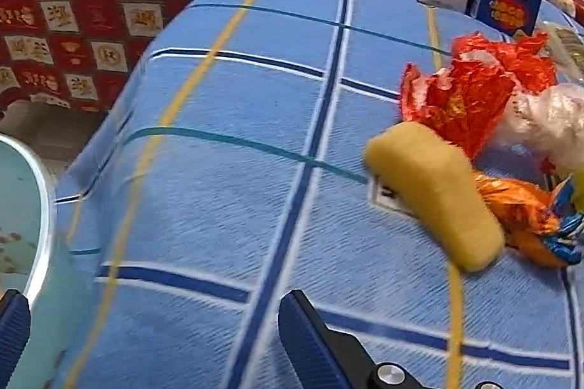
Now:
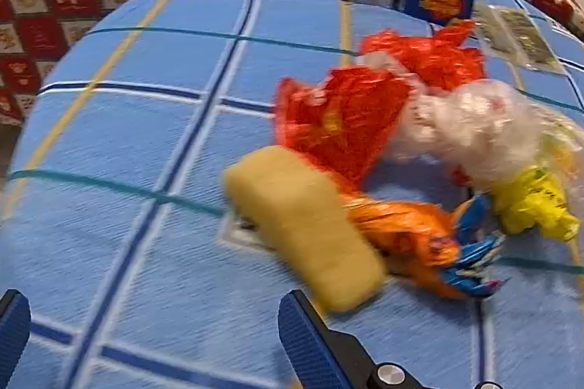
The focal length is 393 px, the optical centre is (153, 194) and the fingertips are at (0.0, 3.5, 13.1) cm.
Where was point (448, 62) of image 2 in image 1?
[531, 67]
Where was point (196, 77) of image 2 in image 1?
[313, 56]
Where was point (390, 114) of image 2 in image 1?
[498, 105]
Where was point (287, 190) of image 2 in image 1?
[436, 157]
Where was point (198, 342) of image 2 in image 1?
[370, 295]
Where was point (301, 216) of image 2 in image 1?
[449, 181]
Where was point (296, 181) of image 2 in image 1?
[440, 151]
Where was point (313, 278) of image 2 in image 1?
[455, 239]
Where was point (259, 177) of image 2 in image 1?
[409, 145]
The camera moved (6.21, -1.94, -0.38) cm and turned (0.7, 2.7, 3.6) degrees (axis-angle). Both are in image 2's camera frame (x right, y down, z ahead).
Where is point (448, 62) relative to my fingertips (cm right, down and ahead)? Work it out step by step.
Same point in image 1: (531, 67)
Lens distortion: too large to triangulate
Estimated depth: about 17.2 cm
Right of the camera: about 17.3 cm
Down from the camera: about -7.8 cm
From the fingertips = (right, down, depth) - fingertips = (17.3, -7.8, 17.2) - (0.0, 3.5, 13.1) = (17.3, -11.3, 4.1) cm
Between the fingers? no
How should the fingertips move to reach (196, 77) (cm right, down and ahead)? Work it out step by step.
Same point in image 1: (313, 56)
Lens distortion: too large to triangulate
Estimated depth: about 24.5 cm
Right of the camera: about 2.8 cm
Down from the camera: about -7.6 cm
From the fingertips = (right, down, depth) - fingertips = (2.8, -7.6, 24.5) - (0.0, 3.5, 13.1) = (2.8, -11.1, 11.4) cm
Between the fingers? no
